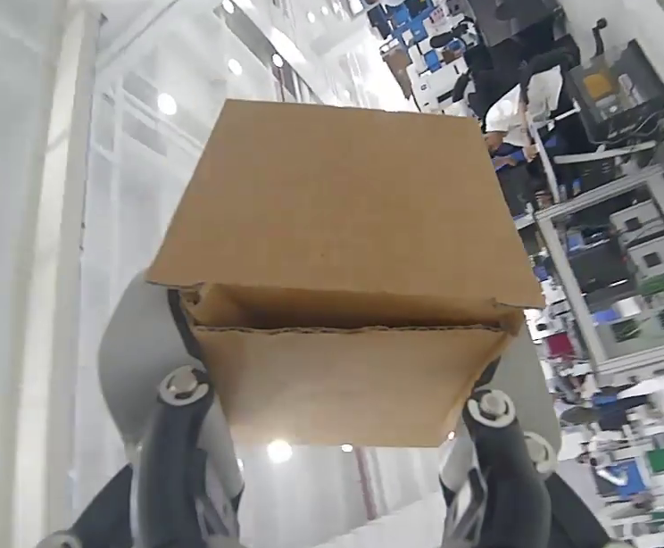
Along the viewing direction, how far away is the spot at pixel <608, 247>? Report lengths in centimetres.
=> ~340.5 cm.
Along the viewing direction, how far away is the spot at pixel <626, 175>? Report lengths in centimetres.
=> ~289.6 cm.
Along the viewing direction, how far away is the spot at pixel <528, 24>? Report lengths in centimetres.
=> ~390.7 cm.
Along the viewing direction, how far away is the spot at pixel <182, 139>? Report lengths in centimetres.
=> ~804.3 cm.
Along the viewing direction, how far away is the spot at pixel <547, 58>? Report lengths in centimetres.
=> ~316.4 cm.
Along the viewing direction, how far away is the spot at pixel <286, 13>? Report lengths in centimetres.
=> ~823.8 cm.
